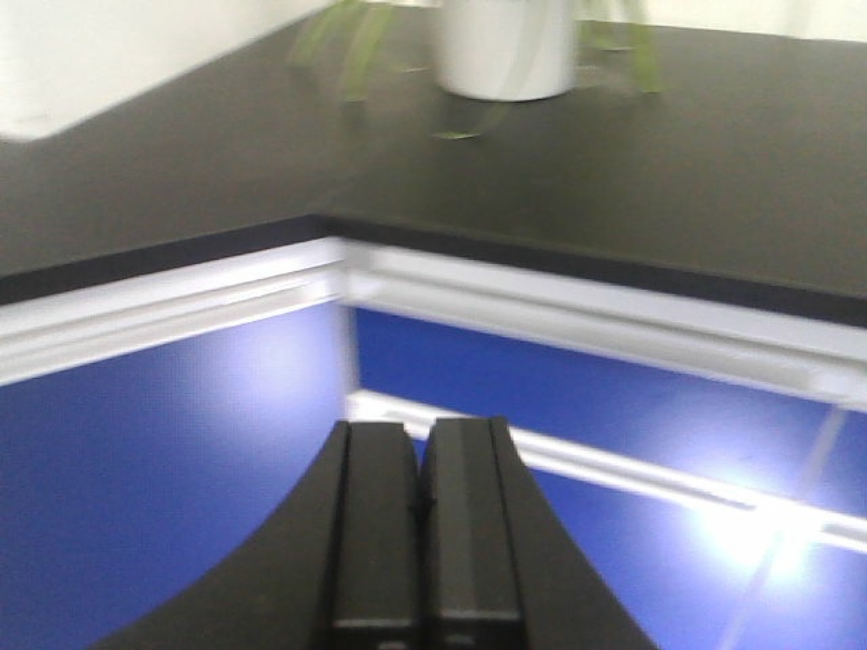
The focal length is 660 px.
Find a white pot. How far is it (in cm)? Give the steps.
Pixel: (507, 50)
Endpoints: (435, 50), (573, 50)
Span in pixels = 573 − 435 = 138 px
Actual span ≈ 15.0 cm
Distance = focal length × actual span / span in pixels = 660 × 15.0 / 138 = 71.7 cm
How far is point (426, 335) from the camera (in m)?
0.566
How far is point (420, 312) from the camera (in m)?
0.544
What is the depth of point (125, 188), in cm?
55.0
